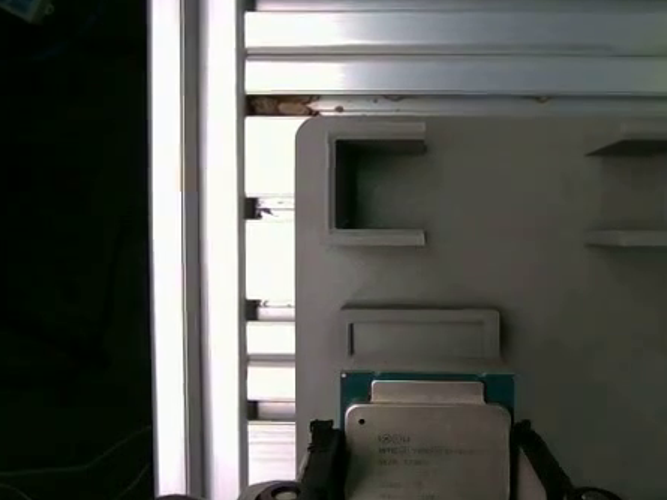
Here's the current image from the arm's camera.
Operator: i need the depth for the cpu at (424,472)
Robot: roughly 149 mm
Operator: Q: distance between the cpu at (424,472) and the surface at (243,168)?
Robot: roughly 136 mm
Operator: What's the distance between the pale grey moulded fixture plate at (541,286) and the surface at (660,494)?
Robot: roughly 93 mm
